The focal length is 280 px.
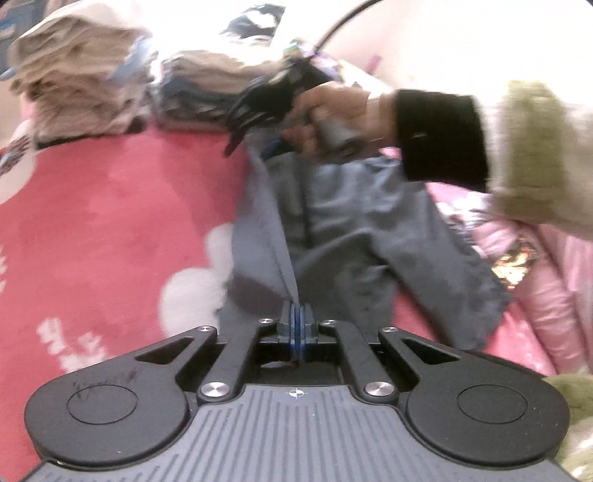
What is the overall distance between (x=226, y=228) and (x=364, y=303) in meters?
0.18

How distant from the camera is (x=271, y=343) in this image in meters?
0.10

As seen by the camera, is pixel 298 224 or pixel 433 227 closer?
pixel 298 224

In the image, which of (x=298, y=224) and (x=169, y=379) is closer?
(x=169, y=379)

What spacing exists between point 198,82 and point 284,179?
9.12 inches

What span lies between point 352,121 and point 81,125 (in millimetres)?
395

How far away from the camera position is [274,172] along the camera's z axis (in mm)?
395

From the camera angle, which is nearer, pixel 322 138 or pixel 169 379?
pixel 169 379

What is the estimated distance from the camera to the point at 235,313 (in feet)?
0.77

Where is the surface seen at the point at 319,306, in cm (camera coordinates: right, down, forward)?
(2.2, 6.6, 28.6)

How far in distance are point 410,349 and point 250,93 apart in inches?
11.94

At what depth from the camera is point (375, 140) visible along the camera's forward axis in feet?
0.75

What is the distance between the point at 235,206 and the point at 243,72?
0.829ft

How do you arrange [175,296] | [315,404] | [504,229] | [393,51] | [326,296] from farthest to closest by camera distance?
[393,51] → [504,229] → [326,296] → [175,296] → [315,404]

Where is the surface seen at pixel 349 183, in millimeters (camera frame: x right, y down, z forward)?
(85, -102, 457)

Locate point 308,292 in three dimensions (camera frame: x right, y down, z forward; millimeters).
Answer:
(10, 52, 293)

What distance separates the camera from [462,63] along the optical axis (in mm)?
1286

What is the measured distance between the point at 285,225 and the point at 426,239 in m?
0.24

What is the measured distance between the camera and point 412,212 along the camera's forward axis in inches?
18.45

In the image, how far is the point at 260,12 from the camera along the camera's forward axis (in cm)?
155.1

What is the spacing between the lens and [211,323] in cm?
23.7

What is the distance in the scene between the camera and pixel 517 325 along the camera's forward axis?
41.0cm

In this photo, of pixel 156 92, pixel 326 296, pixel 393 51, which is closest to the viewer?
pixel 326 296
